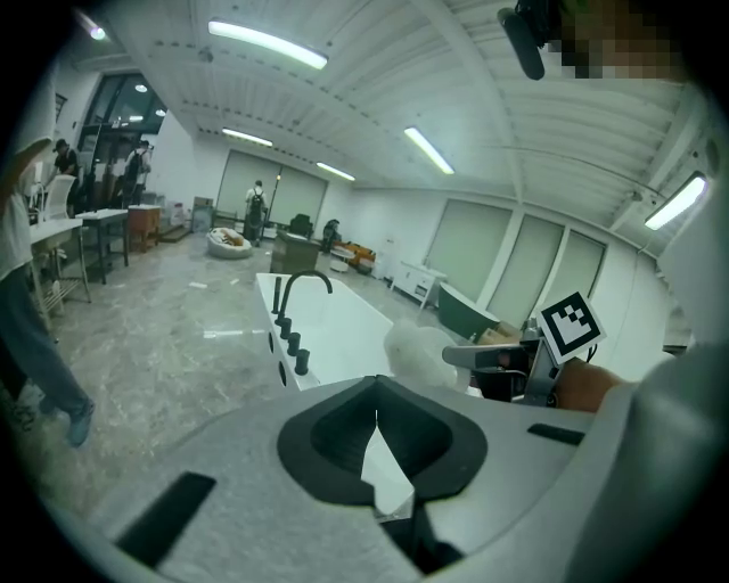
Operator: How big is the depth gap between the surface at (379, 197) and the tub near (332, 330)? Report lengths in m. Reply in plain English.
Robot: by 3.56m
Operator: Is the surface at (257, 368) more in the foreground than the surface at (393, 263)?
Robot: Yep
Operator: Depth to the surface at (256, 319), please. Report lengths in m. Reply in plain English.
Robot: It's roughly 1.14m from the lens.
Operator: Along the viewing direction, how far away is the surface at (311, 241)? Report lengths in m. Reply in plain English.
Robot: I'd estimate 2.24m.
